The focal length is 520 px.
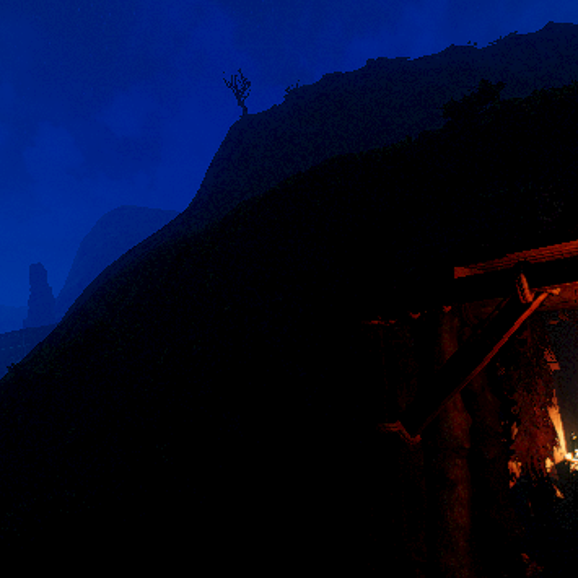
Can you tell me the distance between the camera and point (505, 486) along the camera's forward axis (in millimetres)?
6281

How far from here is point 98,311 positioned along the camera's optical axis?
16.9 metres

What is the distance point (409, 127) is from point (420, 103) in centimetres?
291

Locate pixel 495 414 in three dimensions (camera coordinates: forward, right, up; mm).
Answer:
(6397, 2593, -1573)

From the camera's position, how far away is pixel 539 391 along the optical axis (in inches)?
306

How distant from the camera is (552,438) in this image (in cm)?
768

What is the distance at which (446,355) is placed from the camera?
6061 millimetres

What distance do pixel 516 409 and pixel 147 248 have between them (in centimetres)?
2667

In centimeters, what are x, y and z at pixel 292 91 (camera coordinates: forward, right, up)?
(3894, 26, 1461)

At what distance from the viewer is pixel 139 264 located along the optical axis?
17828 millimetres

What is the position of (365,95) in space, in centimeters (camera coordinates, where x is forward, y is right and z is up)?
(3475, 511, 1290)

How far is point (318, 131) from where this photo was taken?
3454cm

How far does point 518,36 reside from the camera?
3624 cm

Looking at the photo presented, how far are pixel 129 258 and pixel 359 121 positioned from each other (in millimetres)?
16784

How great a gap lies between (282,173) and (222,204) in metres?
4.27

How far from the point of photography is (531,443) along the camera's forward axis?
7.70m
